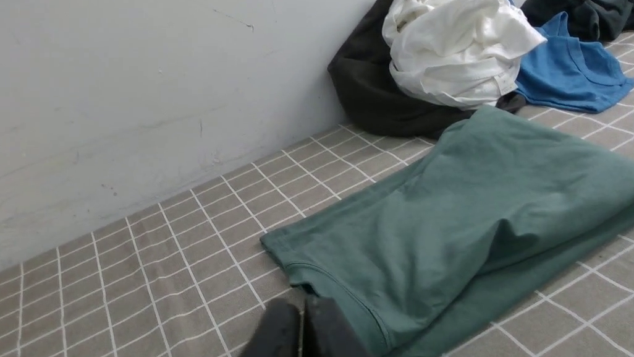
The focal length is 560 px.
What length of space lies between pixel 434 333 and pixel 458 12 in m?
0.44

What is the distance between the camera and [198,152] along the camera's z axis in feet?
2.61

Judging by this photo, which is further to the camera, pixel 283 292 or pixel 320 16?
pixel 320 16

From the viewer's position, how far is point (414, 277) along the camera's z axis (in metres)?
0.46

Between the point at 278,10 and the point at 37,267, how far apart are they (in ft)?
1.54

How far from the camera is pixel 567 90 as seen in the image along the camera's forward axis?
2.362 feet

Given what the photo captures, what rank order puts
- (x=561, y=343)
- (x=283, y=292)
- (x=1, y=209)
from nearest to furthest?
(x=561, y=343)
(x=283, y=292)
(x=1, y=209)

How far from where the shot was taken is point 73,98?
2.298 ft

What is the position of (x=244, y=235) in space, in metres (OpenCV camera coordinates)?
(-0.085, 0.067, 0.649)

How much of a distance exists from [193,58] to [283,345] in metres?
0.70

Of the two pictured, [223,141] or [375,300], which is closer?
[375,300]

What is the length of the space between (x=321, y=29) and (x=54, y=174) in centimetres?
41.5

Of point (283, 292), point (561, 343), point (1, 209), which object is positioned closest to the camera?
point (561, 343)

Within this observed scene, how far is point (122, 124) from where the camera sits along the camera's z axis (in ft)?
2.42

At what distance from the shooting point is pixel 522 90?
0.74 m

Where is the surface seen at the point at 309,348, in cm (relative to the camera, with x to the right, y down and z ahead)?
(-0.1, 3.0, 9.7)

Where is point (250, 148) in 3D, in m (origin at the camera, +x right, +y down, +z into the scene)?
(-0.098, -0.044, 0.823)

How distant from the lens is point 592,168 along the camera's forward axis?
20.25 inches

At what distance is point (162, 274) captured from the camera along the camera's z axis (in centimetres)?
62.4

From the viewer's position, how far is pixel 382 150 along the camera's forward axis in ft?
2.43

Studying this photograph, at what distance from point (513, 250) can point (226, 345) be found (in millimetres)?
260

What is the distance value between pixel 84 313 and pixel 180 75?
330 millimetres
